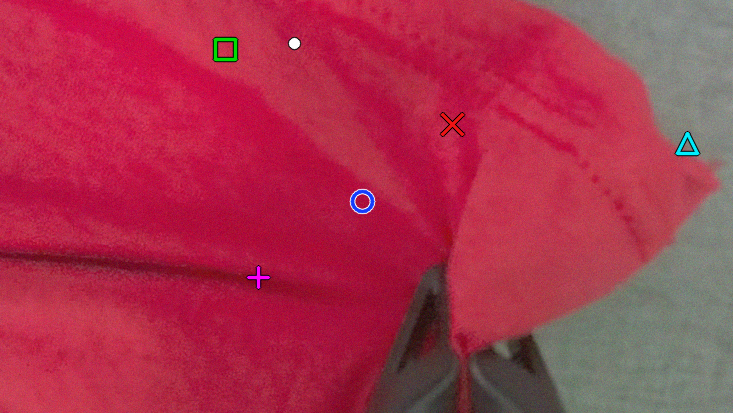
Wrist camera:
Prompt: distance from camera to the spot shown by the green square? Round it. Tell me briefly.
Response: The depth is 10 cm.

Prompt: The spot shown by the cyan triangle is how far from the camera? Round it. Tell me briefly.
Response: That's 10 cm.

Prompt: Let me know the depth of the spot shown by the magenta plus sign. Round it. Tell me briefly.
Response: The camera is 11 cm from the spot shown by the magenta plus sign.

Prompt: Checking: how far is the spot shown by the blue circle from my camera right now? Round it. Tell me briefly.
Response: I'd say 11 cm.

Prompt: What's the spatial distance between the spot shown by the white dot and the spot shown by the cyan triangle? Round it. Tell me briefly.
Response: approx 7 cm

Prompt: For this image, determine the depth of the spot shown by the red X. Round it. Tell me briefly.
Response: 11 cm from the camera.

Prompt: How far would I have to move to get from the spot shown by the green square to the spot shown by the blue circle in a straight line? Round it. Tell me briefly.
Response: approx 3 cm

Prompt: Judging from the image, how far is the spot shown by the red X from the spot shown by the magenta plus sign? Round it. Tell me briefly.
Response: The distance is about 4 cm.

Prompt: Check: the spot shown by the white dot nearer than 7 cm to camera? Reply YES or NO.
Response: NO.

